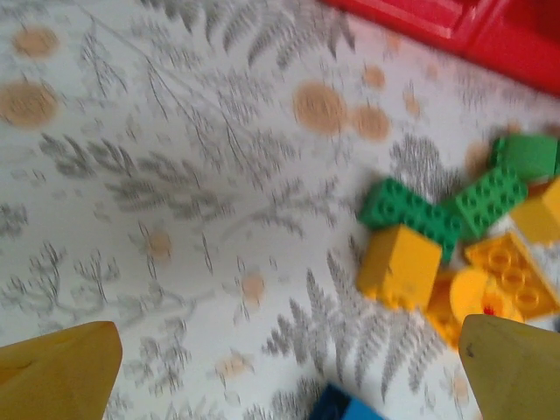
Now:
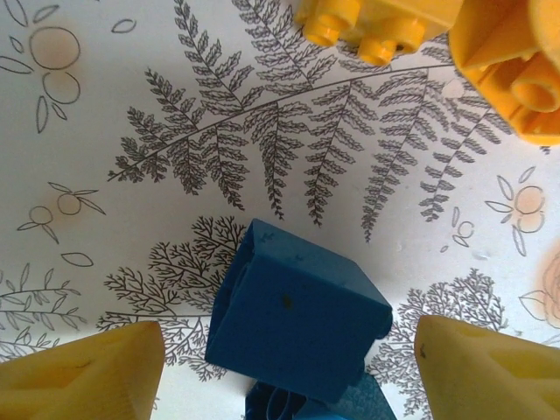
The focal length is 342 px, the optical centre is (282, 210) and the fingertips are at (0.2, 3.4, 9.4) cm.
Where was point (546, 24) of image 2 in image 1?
[454, 307]
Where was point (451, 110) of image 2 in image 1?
[420, 332]
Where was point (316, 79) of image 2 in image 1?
[362, 311]
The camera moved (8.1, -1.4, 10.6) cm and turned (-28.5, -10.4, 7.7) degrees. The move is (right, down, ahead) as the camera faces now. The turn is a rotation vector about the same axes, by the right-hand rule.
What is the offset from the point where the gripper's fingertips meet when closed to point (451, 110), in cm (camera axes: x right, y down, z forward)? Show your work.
Same point in image 1: (420, 332)
Lens distortion: small
With the camera's turn undone = (420, 332) rotated by (28.5, 10.4, -7.7) degrees = (497, 135)
Parallax in x = 497 − 451 = 46 px
Pixels from centre = 497 − 282 = 215 px
Depth = (focal length × move right − pixels from centre × move ahead) ÷ parallax = (342 × 8.1 − 215 × 10.6) ÷ 46 = (2770.2 − 2279) ÷ 46 = 491.2 ÷ 46 = 10.7 cm
Right of the camera = (x − centre x) × depth ÷ focal length = (451 − 282) × 10.7 ÷ 342 = 5.3 cm
Down from the camera = (y − centre y) × depth ÷ focal length = (110 − 210) × 10.7 ÷ 342 = -3.1 cm
Offset = (right, down, depth) − fingertips = (5.3, -3.1, 10.7) − (0.2, 3.4, 9.4) = (5.1, -6.5, 1.3) cm
Between the fingers? no
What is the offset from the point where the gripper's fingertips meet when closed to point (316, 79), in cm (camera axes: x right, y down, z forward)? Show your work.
Same point in image 1: (362, 311)
Lens distortion: small
With the camera's turn undone = (362, 311) rotated by (28.5, 10.4, -7.7) degrees = (433, 121)
Parallax in x = 433 − 316 = 117 px
Pixels from centre = 433 − 282 = 151 px
Depth = (focal length × move right − pixels from centre × move ahead) ÷ parallax = (342 × 8.1 − 151 × 10.6) ÷ 117 = (2770.2 − 1600.6) ÷ 117 = 1169.6 ÷ 117 = 10.0 cm
Right of the camera = (x − centre x) × depth ÷ focal length = (316 − 282) × 10.0 ÷ 342 = 1.0 cm
Down from the camera = (y − centre y) × depth ÷ focal length = (79 − 210) × 10.0 ÷ 342 = -3.8 cm
Offset = (right, down, depth) − fingertips = (1.0, -3.8, 10.0) − (0.2, 3.4, 9.4) = (0.8, -7.2, 0.6) cm
Between the fingers? no
